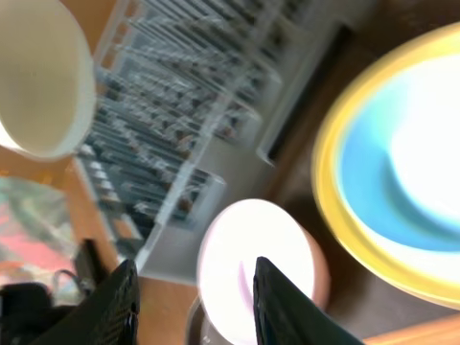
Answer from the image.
Distance from the fingertips to the small white cup near (21, 44): 141 mm.
From where the picture was taken, the light blue bowl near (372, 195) is about 227 mm away.
The horizontal offset in the image from the tool tip to the light blue bowl is 133 mm to the right.
